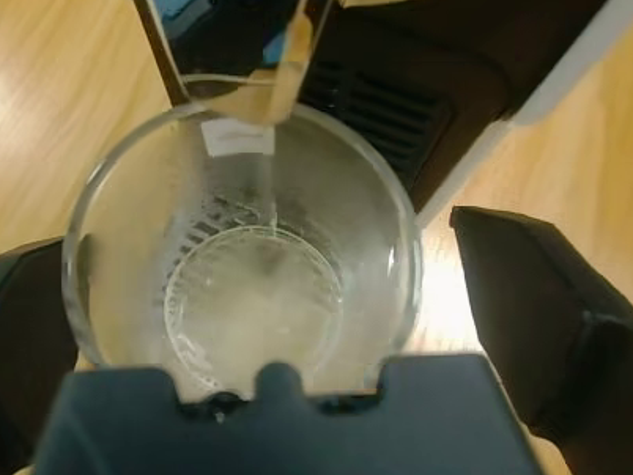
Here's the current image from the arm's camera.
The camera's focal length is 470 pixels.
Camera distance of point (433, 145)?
118 millimetres
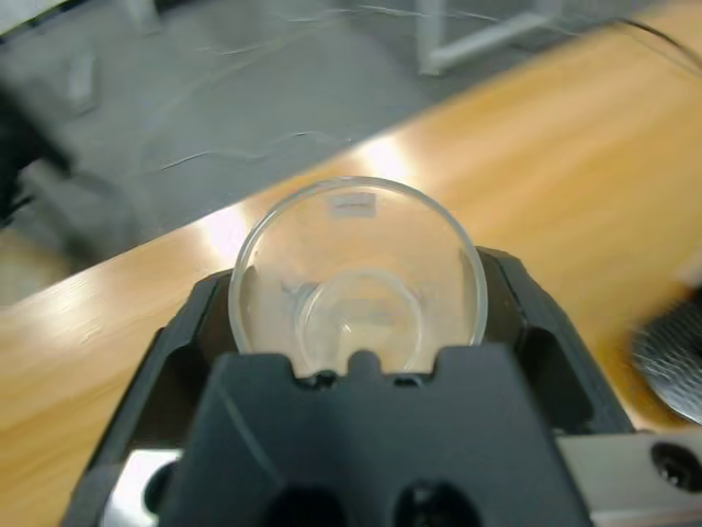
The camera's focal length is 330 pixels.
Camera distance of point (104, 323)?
351 millimetres
